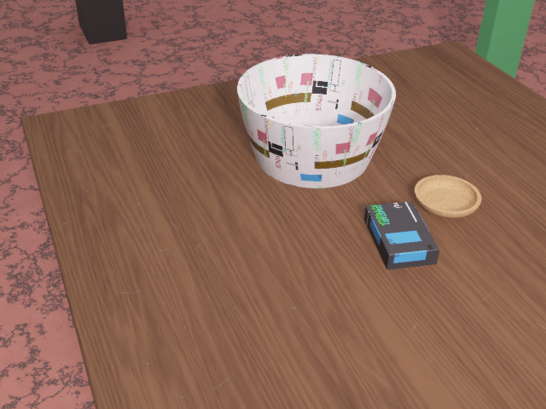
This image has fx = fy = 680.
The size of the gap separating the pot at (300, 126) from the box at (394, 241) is 6.9 cm.
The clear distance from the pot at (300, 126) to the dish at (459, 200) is 7.1 cm.
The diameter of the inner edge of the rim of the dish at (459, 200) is 7.4 cm.
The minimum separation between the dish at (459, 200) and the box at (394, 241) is 1.6 cm.
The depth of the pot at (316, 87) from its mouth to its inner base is 10.4 cm.
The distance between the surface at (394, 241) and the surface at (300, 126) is 17.7 cm.
